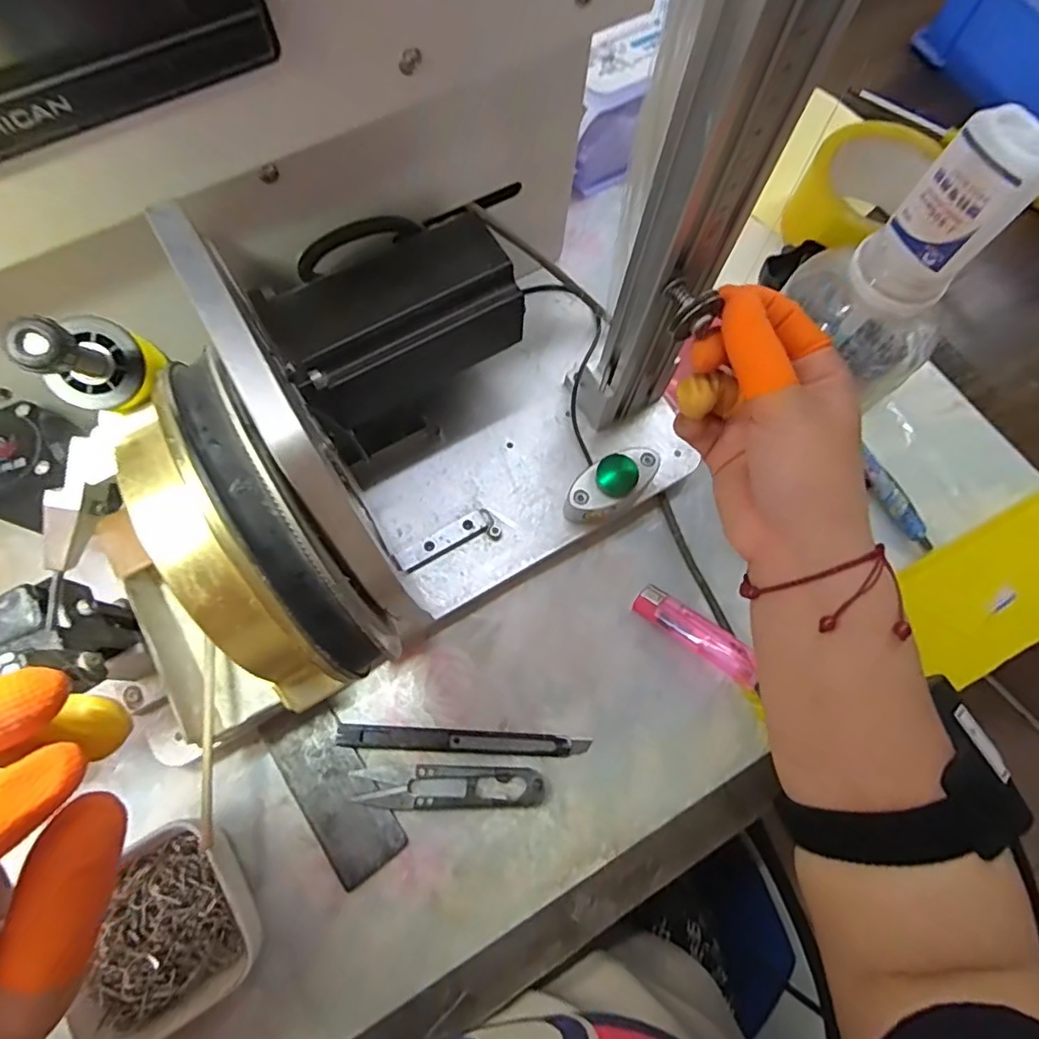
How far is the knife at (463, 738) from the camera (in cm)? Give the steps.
Edge pixels: (335, 736), (590, 747)
Real span parallel to the image plane ≈ 14.1 cm
Span in the image = √((590 - 335)² + (747 - 736)²) = 255 px
Focal length ≈ 580 px
Depth = focal length · real span / span in the image = 580 · 14.1 / 255 = 32.1 cm
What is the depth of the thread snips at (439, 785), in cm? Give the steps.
Edge pixels: (356, 793), (546, 793)
Real span parallel to the image plane ≈ 10.3 cm
Span in the image = 546 - 356 = 190 px
Depth = focal length · real span / span in the image = 580 · 10.3 / 190 = 31.4 cm
